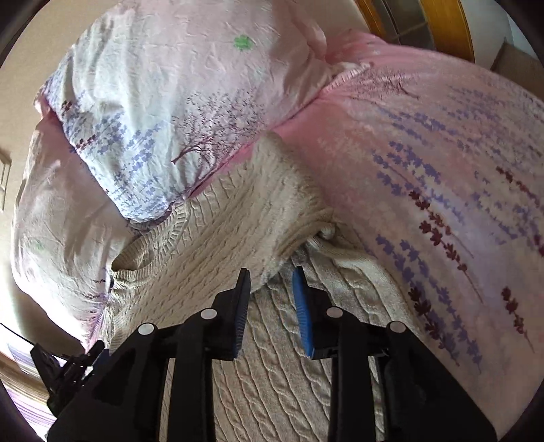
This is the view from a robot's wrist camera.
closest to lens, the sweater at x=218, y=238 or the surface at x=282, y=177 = surface at x=282, y=177
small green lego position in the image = Not in view.
